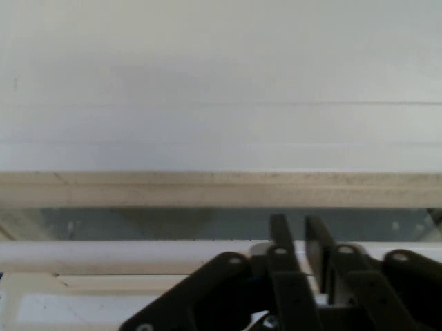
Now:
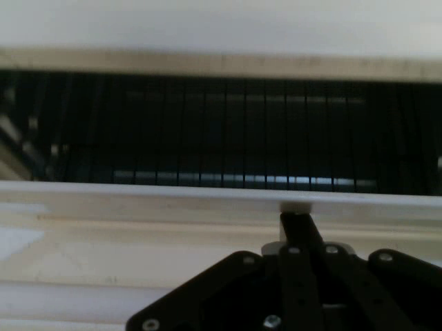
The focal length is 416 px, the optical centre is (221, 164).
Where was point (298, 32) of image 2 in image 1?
[263, 157]
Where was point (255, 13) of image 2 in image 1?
[234, 144]
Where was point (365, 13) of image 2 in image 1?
[308, 141]
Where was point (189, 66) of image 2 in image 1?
[191, 181]
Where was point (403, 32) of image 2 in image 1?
[333, 155]
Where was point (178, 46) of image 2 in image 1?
[183, 169]
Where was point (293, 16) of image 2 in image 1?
[259, 145]
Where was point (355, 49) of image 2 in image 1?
[301, 168]
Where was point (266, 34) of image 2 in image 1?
[241, 159]
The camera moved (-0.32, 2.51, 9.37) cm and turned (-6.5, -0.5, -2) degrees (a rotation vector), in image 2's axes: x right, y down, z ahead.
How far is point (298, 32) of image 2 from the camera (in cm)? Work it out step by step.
Match in image 1: (263, 157)
Lens distortion: small
With the camera's turn undone = (263, 157) rotated by (6.5, 0.5, 2) degrees = (268, 111)
Parallax in y = 111 - 32 = 79 px
Pixels from centre = 111 - 164 = -53 px
Depth = (focal length * move down - pixels from centre * move ahead) / parallax = (416 * 2.51 - (-53) * 9.37) / 79 = (1044.16 - (-496.61)) / 79 = 1540.77 / 79 = 19.5 cm
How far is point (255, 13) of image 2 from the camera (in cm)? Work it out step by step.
Match in image 1: (234, 144)
Lens distortion: small
With the camera's turn undone = (234, 144) rotated by (6.5, 0.5, 2) degrees = (239, 97)
Parallax in y = 97 - 13 = 84 px
Pixels from centre = 97 - 164 = -67 px
Depth = (focal length * move down - pixels from centre * move ahead) / parallax = (416 * 2.51 - (-67) * 9.37) / 84 = (1044.16 - (-627.79)) / 84 = 1671.95 / 84 = 19.9 cm
